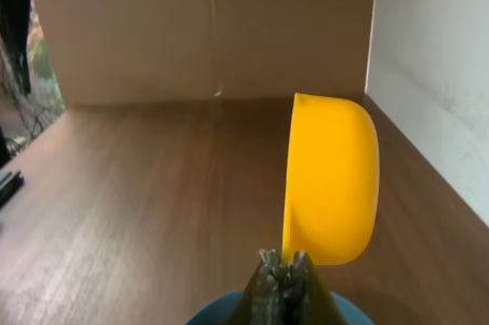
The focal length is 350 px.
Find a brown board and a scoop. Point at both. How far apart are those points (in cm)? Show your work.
Brown board: at (208, 25), depth ≈ 86.8 cm
Scoop: at (329, 176), depth ≈ 10.8 cm
Gap in the image plane ≈ 37.5 cm
Depth gap = 86.8 - 10.8 = 76.0 cm
Straight-line distance = √(gap in the image plane² + depth gap²) = √(37.5² + 76.0²) = 84.7 cm
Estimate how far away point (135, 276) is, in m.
0.429
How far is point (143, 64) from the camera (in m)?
0.893
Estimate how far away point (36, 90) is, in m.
2.228
